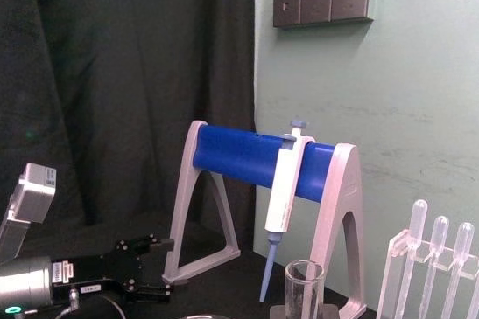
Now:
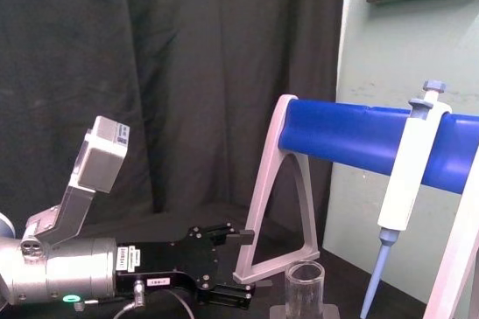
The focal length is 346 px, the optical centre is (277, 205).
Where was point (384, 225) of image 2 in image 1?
[269, 230]
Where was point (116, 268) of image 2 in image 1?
[52, 281]
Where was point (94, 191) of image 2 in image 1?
[29, 222]
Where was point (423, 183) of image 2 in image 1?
[296, 195]
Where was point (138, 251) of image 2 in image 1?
[71, 265]
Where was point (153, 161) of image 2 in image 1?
[82, 176]
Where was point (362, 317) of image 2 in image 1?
[261, 301]
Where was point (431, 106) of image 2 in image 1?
[295, 139]
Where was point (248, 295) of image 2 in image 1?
[167, 293]
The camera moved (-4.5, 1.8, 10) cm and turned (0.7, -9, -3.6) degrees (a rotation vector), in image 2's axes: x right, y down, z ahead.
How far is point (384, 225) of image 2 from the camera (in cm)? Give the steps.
Match in image 1: (269, 230)
Lens distortion: small
With the camera's turn undone = (269, 230) rotated by (-0.7, 9, 3.6) degrees = (322, 236)
Shift in x = 322 − 384 = -62 px
Pixels from centre = 322 − 277 = 45 px
Depth = (focal length × move right − pixels from centre × move ahead) / shift = (346 × (-4.5) − 45 × 10) / (-62) = (-1557 − 450) / (-62) = -2007 / (-62) = 32.4 cm
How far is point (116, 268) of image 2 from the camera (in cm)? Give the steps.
Match in image 1: (52, 281)
Lens distortion: small
With the camera's turn undone = (52, 281) rotated by (-0.7, 9, 3.6) degrees = (118, 267)
Shift in x = 118 − 116 = 2 px, too small to triangulate
Depth ≈ 31.9 cm
